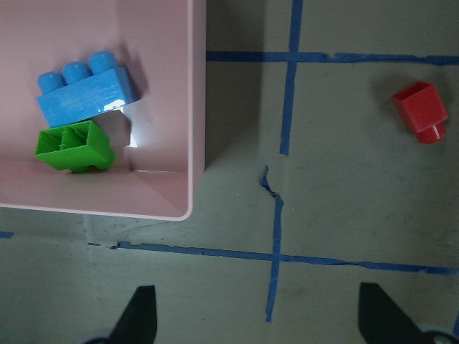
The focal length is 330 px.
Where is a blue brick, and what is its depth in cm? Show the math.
Pixel: (88, 96)
Edges: (40, 106), (127, 72)
Size in pixels = √((127 - 40)² + (106 - 72)²) = 93 px
Physical size ≈ 9.9 cm
Distance = focal length · physical size / size in pixels = 330 · 9.9 / 93 = 35.1 cm
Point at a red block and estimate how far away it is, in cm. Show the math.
Pixel: (419, 105)
Edges: (410, 86), (437, 140)
Size in pixels = √((437 - 410)² + (140 - 86)²) = 60 px
Physical size ≈ 6.1 cm
Distance = focal length · physical size / size in pixels = 330 · 6.1 / 60 = 33.5 cm
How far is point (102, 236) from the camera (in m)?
0.44
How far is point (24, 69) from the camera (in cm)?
37.8
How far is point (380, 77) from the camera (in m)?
0.34
